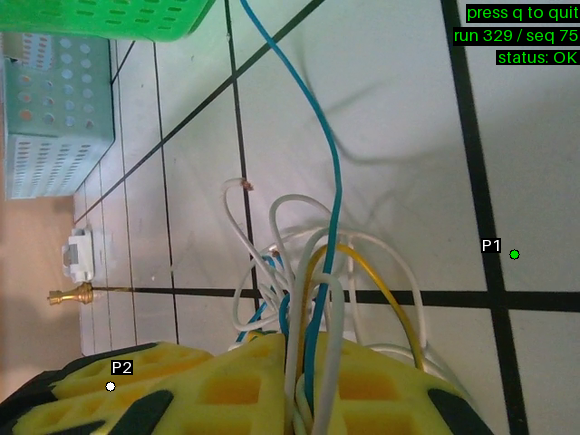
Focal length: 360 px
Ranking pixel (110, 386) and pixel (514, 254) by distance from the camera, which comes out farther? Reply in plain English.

Of pixel (110, 386) and pixel (514, 254), the one farther from the camera is pixel (110, 386).

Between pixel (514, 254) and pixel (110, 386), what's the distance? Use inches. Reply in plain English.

A string stretched from pixel (514, 254) to pixel (110, 386) would measure 5.3 inches.

